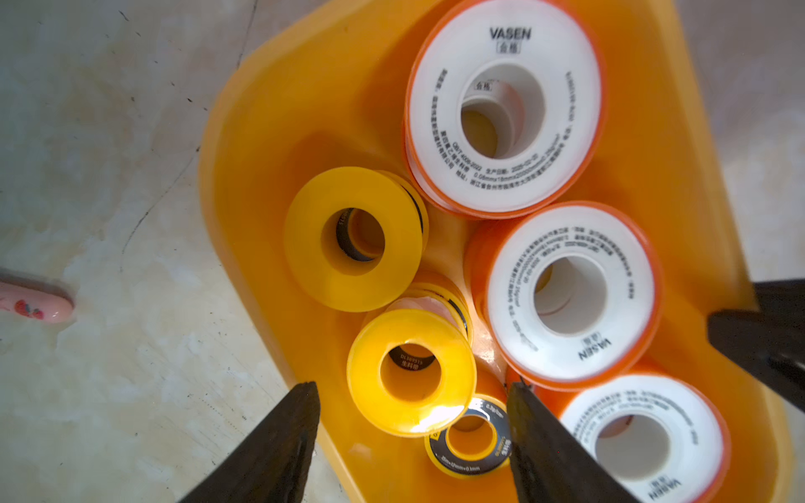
<question>sideways offset the black-faced roll at (471, 435) vs gripper</question>
<answer>1.6in right.</answer>
<question>Report the black-faced roll at (471, 435)'s offset above or below the gripper's aim line in the gripper's frame.</question>
<answer>3.3in down.</answer>
<question>Distance from the jaw tips to the black-faced roll at (471, 435) along the approach axis?</question>
<answer>About 1.5in.</answer>
